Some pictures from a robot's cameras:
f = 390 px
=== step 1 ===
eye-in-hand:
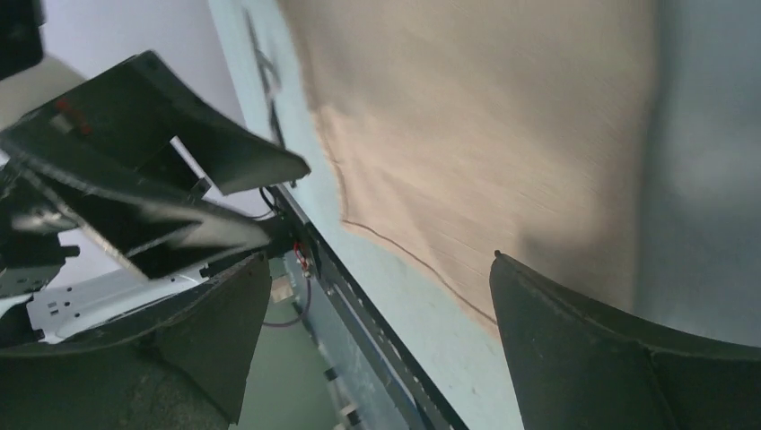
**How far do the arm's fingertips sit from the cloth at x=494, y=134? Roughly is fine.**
64 millimeters

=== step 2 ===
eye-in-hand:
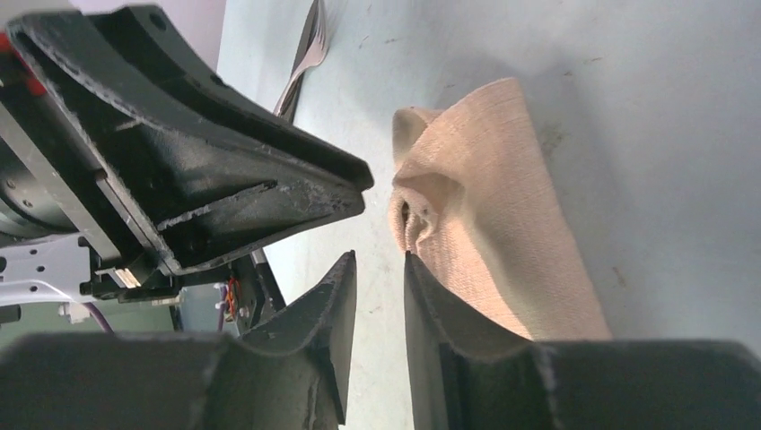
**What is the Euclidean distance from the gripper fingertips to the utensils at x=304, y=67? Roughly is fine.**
220 millimeters

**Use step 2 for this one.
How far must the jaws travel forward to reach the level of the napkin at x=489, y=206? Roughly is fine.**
12 millimeters

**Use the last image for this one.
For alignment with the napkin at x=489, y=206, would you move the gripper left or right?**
right

